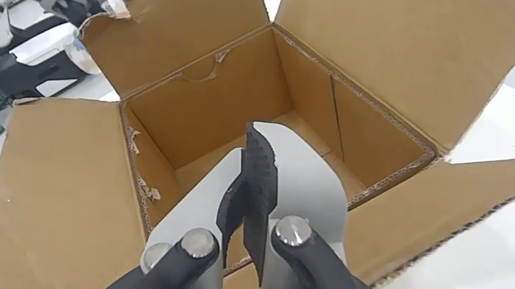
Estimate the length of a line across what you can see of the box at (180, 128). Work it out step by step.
True size ≈ 41.7 cm
Opposite edges: (0, 159), (504, 74)
Apparent size = √((504 − 0)² + (159 − 74)²) = 511 px
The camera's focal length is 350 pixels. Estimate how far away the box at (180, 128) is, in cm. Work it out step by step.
Depth = focal length × true size ÷ apparent size = 350 × 41.7 ÷ 511 = 28.6 cm
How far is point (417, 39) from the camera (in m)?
0.28
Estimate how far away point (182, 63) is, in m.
0.44
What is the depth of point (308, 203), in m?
0.10
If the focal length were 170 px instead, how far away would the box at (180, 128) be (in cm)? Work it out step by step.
Depth = focal length × true size ÷ apparent size = 170 × 41.7 ÷ 511 = 13.9 cm
